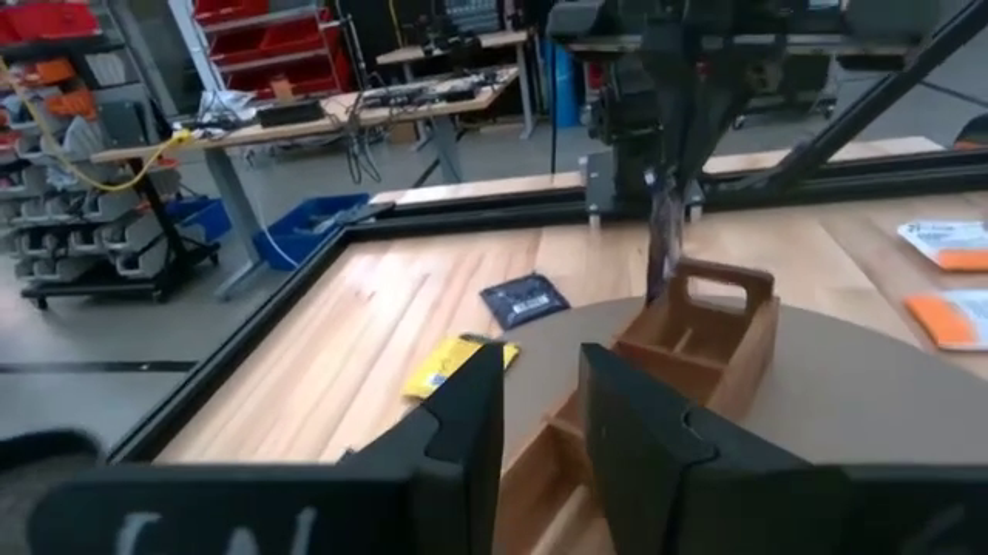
1. Should the robot shift its gripper right or left to close the space between the gripper and the wooden box at column 698, row 341?
A: right B: left
A
2. Which way must the dark blue packet at column 522, row 299 move to reach the wooden box at column 698, row 341, left or right?
A: left B: right
B
